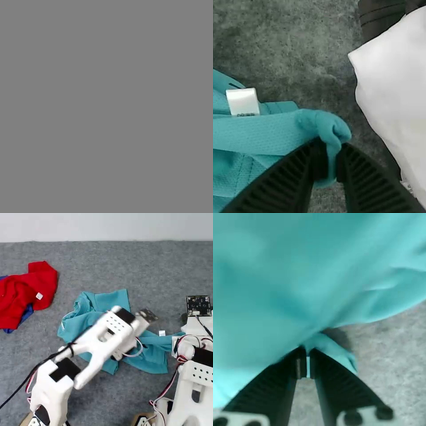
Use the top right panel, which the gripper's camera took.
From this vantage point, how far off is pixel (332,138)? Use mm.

It's roughly 129 millimeters from the lens.

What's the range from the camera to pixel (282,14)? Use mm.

That's 200 millimeters.

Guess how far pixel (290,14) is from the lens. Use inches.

Estimated at 7.9 inches.

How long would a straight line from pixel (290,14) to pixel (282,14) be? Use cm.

roughly 0.6 centimeters

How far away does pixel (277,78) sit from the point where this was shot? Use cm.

It's roughly 19.8 centimeters from the lens.

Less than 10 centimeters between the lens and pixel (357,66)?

No.

